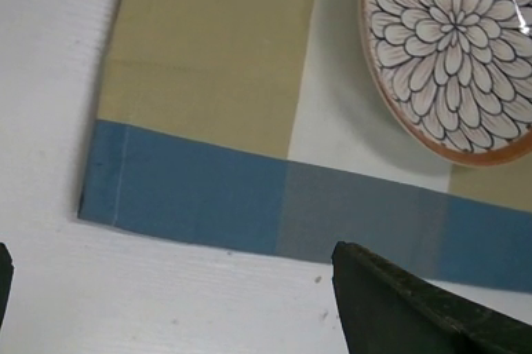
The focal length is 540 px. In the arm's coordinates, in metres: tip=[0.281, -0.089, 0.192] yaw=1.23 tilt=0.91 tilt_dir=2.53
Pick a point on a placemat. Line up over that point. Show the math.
Placemat: at (247, 135)
Where the gripper would land: (84, 214)
Error right in the image ≈ 0.104 m
Error up in the image ≈ 0.048 m
Image right, in the arm's axes = (cos(yaw), sin(yaw)) = (cos(1.23), sin(1.23)) = (0.334, 0.942)
Image up, in the arm's axes = (-sin(yaw), cos(yaw)) = (-0.942, 0.334)
Move = error right × image right + error up × image up = 0.104 × (0.334, 0.942) + 0.048 × (-0.942, 0.334) = (-0.010, 0.114) m
Target = tip + move = (0.281, -0.089) + (-0.010, 0.114) = (0.271, 0.025) m
Length of the move = √((-0.010)² + 0.114²) = 0.114 m
Lined up before the move (within 0.02 m)? 0.114 ≥ 0.02, so no
